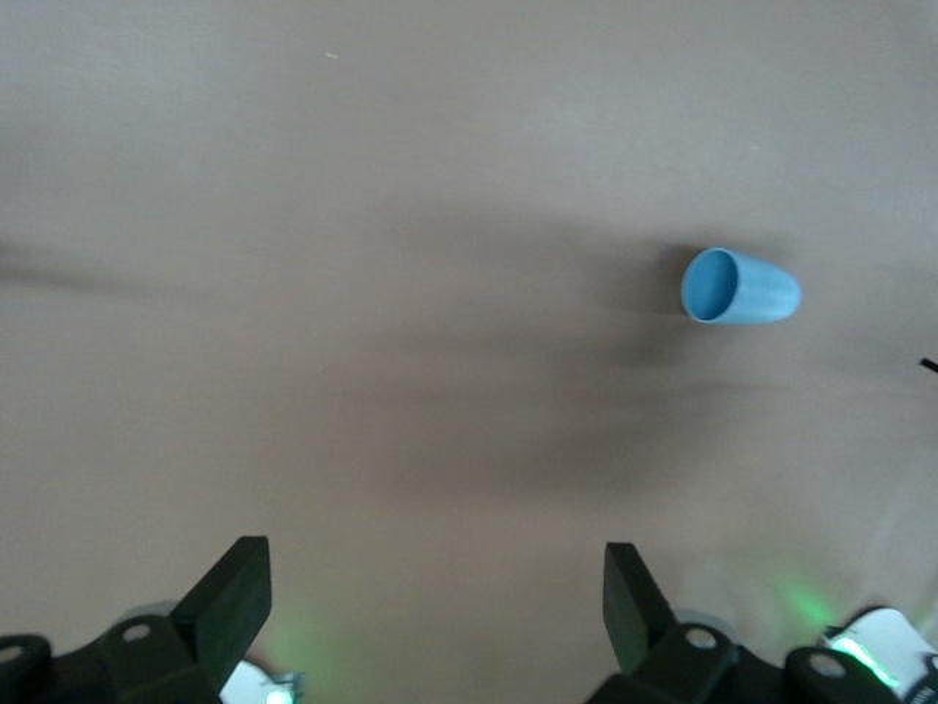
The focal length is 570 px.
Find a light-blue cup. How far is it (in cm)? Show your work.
Position in the image: (730, 286)
Endpoints: (682, 286), (798, 286)
Size in the image = 798 - 682 = 116 px
Real size ≈ 12.5 cm
Depth = focal length × real size / size in the image = 570 × 12.5 / 116 = 61.4 cm
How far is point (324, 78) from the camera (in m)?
0.465
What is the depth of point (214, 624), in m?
0.121
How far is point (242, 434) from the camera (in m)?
0.552
